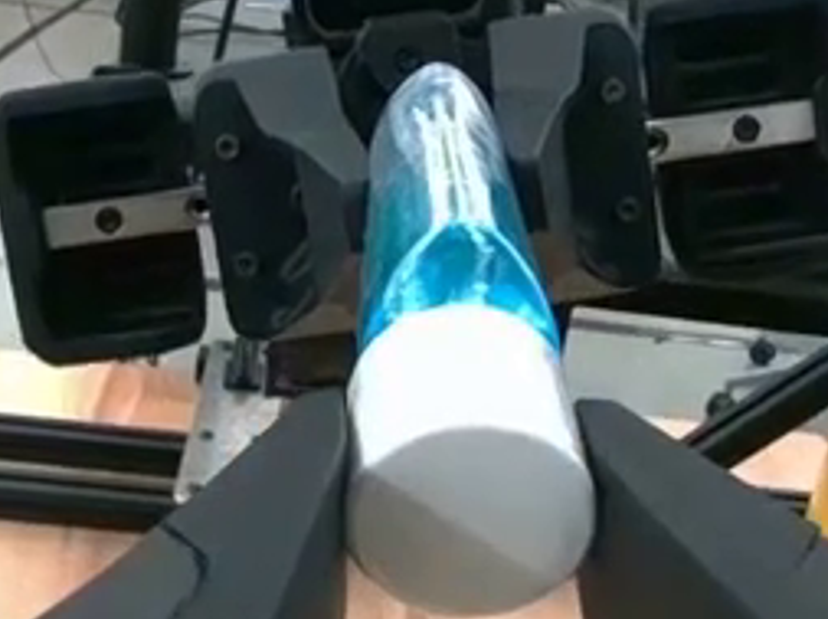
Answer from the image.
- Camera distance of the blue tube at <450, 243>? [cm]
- roughly 11.8 cm
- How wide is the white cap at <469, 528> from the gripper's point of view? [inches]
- roughly 0.8 in
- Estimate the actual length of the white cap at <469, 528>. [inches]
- roughly 1.1 in
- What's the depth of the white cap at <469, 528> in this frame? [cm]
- roughly 9.2 cm
